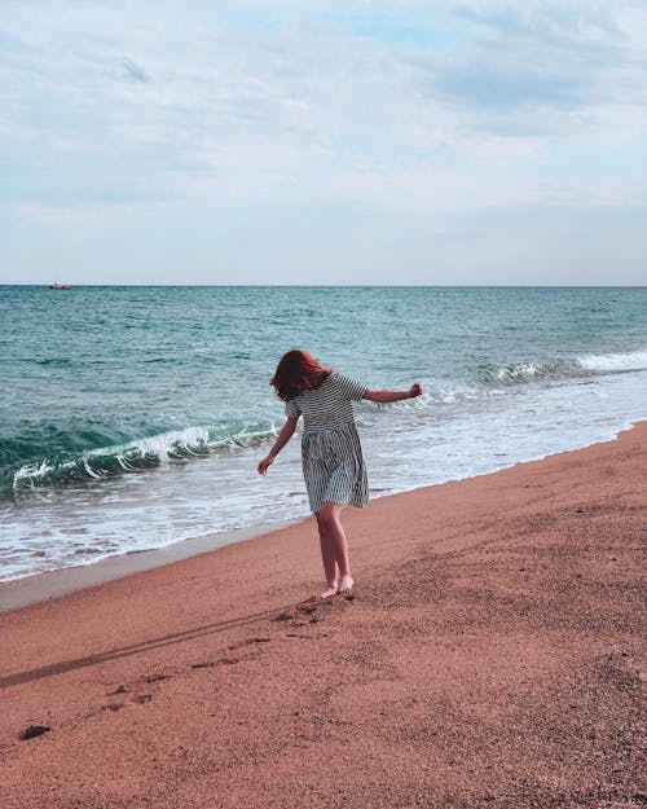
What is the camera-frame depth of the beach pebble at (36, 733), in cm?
378.9
